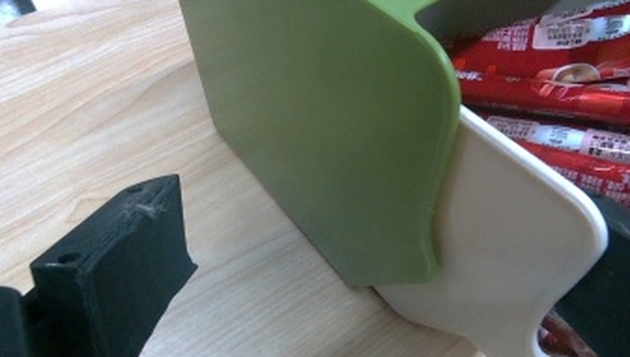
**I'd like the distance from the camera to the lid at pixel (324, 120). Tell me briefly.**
Around 11.7 centimetres.

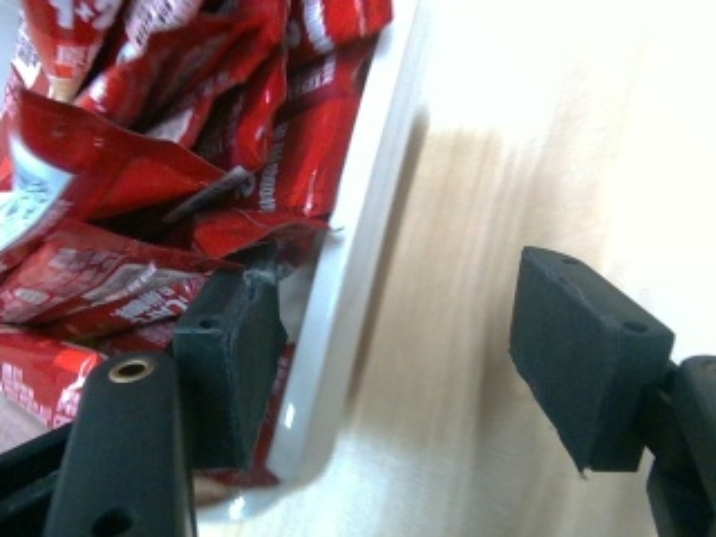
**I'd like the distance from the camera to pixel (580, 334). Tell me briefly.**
Around 7.7 centimetres.

